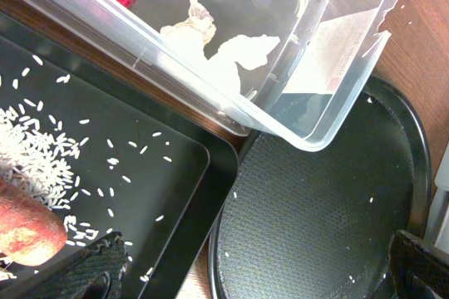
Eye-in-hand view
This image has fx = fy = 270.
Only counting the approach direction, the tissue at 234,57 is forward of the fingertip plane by 16.0 centimeters.
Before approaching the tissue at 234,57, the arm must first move 2.0 centimeters left and 4.3 centimeters up.
